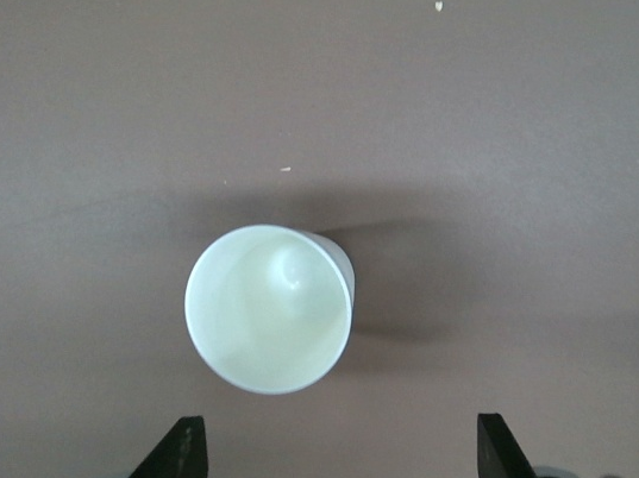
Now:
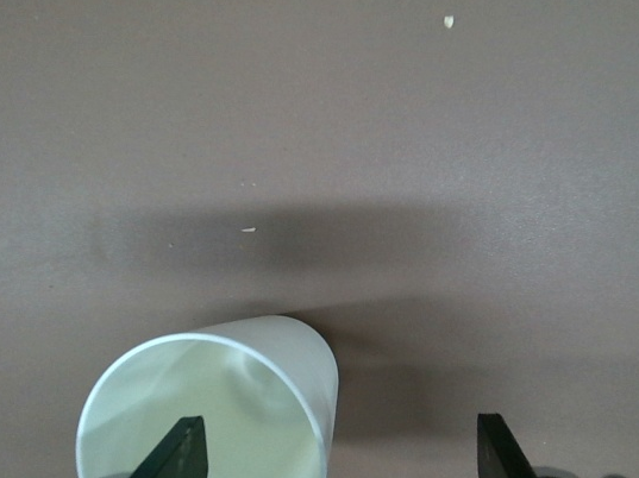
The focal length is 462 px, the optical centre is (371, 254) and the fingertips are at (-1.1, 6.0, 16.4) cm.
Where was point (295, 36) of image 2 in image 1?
[320, 18]
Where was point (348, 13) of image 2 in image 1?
out of view
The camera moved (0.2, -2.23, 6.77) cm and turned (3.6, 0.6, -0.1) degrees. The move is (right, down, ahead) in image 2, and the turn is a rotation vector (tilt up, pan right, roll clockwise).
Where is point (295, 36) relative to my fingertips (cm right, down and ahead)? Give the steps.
In image 1: (320, 18)
Lens distortion: small
With the camera's turn undone = (320, 18) rotated by (-3.6, -0.6, 0.1) degrees = (317, 53)
Parallax in x = 317 - 295 = 22 px
Pixels from centre = 317 - 371 = -54 px
Depth = (focal length * move right - pixels from centre * move ahead) / parallax = (462 * 0.2 - (-54) * 6.77) / 22 = (92.4 - (-365.58)) / 22 = 457.98 / 22 = 20.8 cm
Right of the camera = (x - centre x) * depth / focal length = (295 - 371) * 20.8 / 462 = -3.4 cm
Down from the camera = (y - centre y) * depth / focal length = (36 - 254) * 20.8 / 462 = -9.8 cm
Offset = (right, down, depth) - fingertips = (-3.4, -9.8, 20.8) - (-1.1, 6.0, 16.4) = (-2.3, -15.8, 4.4) cm
Would closing now pinch that exact spot? no
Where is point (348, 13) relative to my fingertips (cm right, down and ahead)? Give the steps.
In image 1: out of view, so can't triangulate
Depth ~ 20.2 cm
Right of the camera = (x - centre x) * depth / focal length = (348 - 371) * 20.2 / 462 = -1.0 cm
Down from the camera = (y - centre y) * depth / focal length = (13 - 254) * 20.2 / 462 = -10.5 cm
Offset = (right, down, depth) - fingertips = (-1.0, -10.5, 20.2) - (-1.1, 6.0, 16.4) = (0.1, -16.5, 3.8) cm
Would closing now pinch that exact spot? no
